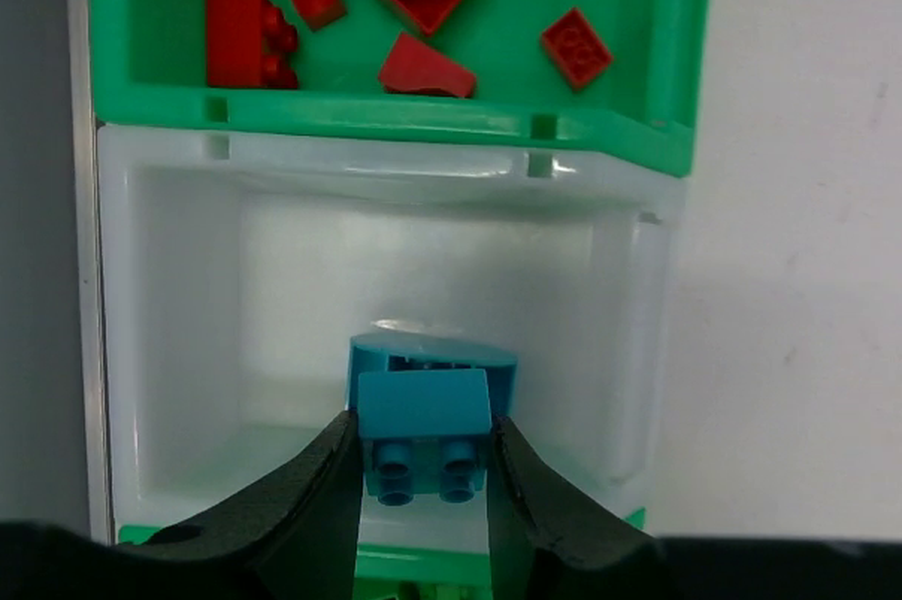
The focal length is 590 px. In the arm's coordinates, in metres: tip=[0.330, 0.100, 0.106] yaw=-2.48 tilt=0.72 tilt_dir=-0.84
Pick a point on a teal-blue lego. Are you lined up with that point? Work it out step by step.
Teal-blue lego: pixel (420, 421)
Spot straight below the gripper: (427, 423)
Gap right in the picture ≈ 0.000 m
Gap up in the picture ≈ 0.003 m
Picture right, in the arm's axes = (cos(yaw), sin(yaw)) = (cos(-2.48), sin(-2.48)) = (-0.789, -0.614)
Picture up, in the arm's axes = (-sin(yaw), cos(yaw)) = (0.614, -0.789)
Move = gap right * picture right + gap up * picture up = 0.000 * (-0.789, -0.614) + 0.003 * (0.614, -0.789) = (0.002, -0.002) m
Goal = tip + move = (0.330, 0.100) + (0.002, -0.002) = (0.332, 0.098) m
Length of the move = sqrt(0.002^2 + (-0.002)^2) = 0.003 m
Lined up (within 0.02 m)? 0.003 < 0.02, so yes
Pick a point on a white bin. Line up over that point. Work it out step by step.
White bin: pixel (182, 290)
Spot straight below the gripper: (427, 423)
Gap right in the picture ≈ -0.085 m
Gap up in the picture ≈ 0.031 m
Picture right, in the arm's axes = (cos(yaw), sin(yaw)) = (cos(-2.48), sin(-2.48)) = (-0.789, -0.614)
Picture up, in the arm's axes = (-sin(yaw), cos(yaw)) = (0.614, -0.789)
Move = gap right * picture right + gap up * picture up = -0.085 * (-0.789, -0.614) + 0.031 * (0.614, -0.789) = (0.086, 0.028) m
Goal = tip + move = (0.330, 0.100) + (0.086, 0.028) = (0.416, 0.128) m
Length of the move = sqrt(0.086^2 + 0.028^2) = 0.090 m
Lined up to begin with (within 0.02 m)? 0.090 >= 0.02, so no
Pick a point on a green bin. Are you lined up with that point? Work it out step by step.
Green bin: pixel (630, 82)
Spot straight below the gripper: (427, 423)
Gap right in the picture ≈ 0.063 m
Gap up in the picture ≈ 0.102 m
Picture right, in the arm's axes = (cos(yaw), sin(yaw)) = (cos(-2.48), sin(-2.48)) = (-0.789, -0.614)
Picture up, in the arm's axes = (-sin(yaw), cos(yaw)) = (0.614, -0.789)
Move = gap right * picture right + gap up * picture up = 0.063 * (-0.789, -0.614) + 0.102 * (0.614, -0.789) = (0.013, -0.119) m
Goal = tip + move = (0.330, 0.100) + (0.013, -0.119) = (0.343, -0.019) m
Length of the move = sqrt(0.013^2 + (-0.119)^2) = 0.120 m
Lined up (within 0.02 m)? 0.120 >= 0.02, so no
